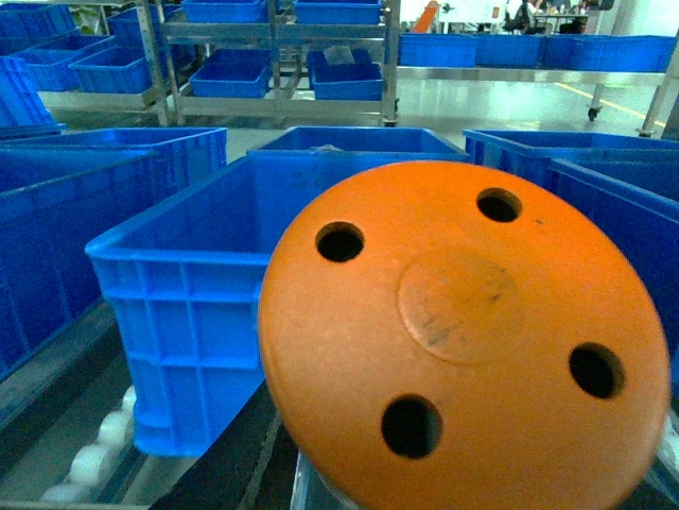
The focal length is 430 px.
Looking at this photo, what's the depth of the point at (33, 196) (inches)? 16.4 in
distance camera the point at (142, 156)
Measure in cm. 63.0 cm
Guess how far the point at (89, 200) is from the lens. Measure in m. 0.505 m
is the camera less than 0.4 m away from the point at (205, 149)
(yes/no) no
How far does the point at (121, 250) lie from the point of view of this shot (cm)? 25.2 cm
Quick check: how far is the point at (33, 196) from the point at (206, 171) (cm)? 54.5 cm
